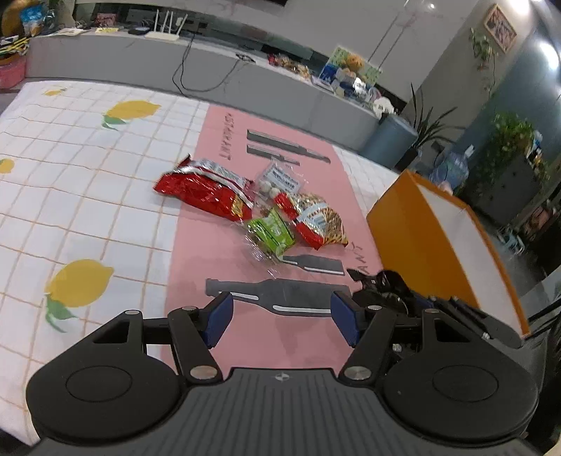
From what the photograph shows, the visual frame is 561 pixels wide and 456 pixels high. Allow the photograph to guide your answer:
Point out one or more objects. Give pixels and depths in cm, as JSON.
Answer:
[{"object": "white label", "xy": [281, 181], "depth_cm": 36.1}, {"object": "orange box", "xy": [403, 232], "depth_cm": 33.9}, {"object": "green packet", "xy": [270, 233], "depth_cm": 26.2}, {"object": "pink mat", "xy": [196, 296], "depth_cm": 22.4}, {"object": "red foil bag", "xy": [207, 189], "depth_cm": 28.1}]

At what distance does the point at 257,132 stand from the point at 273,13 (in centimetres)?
129.5

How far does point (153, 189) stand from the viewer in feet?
0.91

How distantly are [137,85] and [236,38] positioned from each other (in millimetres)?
656

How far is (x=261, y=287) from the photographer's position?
0.853ft

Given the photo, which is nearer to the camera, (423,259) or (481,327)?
(481,327)

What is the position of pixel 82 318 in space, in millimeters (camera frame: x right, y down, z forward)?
(-164, 69, 162)

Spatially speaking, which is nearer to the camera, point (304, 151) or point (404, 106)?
point (304, 151)

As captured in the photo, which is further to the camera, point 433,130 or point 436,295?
point 433,130

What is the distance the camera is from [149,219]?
0.25 meters

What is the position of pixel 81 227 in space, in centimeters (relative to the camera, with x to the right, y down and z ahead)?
(-20.1, -0.7, 20.6)

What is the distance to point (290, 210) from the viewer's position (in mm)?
302

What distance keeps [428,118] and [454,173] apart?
59.4cm

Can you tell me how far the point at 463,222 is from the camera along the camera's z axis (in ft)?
1.41

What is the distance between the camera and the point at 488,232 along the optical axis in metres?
2.29

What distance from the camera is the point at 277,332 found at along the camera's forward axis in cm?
23.6

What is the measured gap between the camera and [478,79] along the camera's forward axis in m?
1.42

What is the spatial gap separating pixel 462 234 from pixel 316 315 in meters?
0.37
